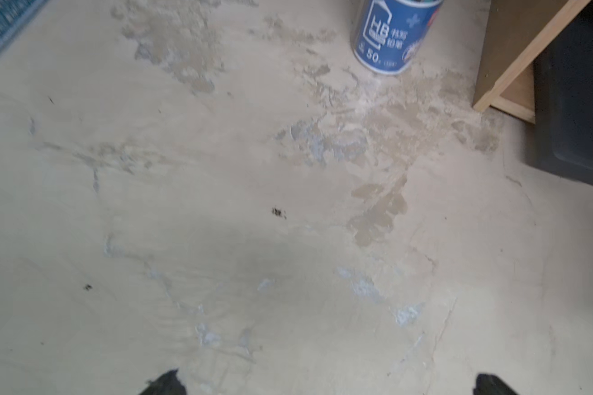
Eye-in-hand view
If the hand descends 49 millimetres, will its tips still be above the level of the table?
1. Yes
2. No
1
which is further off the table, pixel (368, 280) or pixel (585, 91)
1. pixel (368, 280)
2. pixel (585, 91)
2
